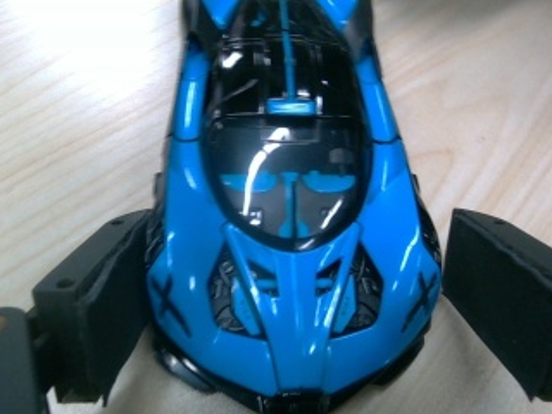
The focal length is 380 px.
Length of the straight line joining the blue toy car at pixel x=292, y=214 and pixel x=283, y=156 (centimeters)? Digits only.
1.3

Find the depth of pixel x=192, y=380. Give it in centimeters. Digits only.
7.9

Can you tell me which is farther away, pixel x=511, y=68 or the blue toy car at pixel x=292, y=214?
pixel x=511, y=68

Where along the depth axis is pixel x=202, y=119, counting from the camera (centimeters)? Digits only.
8.8

Tell me how far into the scene pixel x=244, y=164 sits, measured from the camera. Give it in centimeters. Digits only.
8.2

is the camera less than 10 centimeters away from pixel x=420, y=311
Return a boolean.
true

Give the depth of pixel x=283, y=156 relative to the camera. Give it in centimeters. Digits only.
8.3

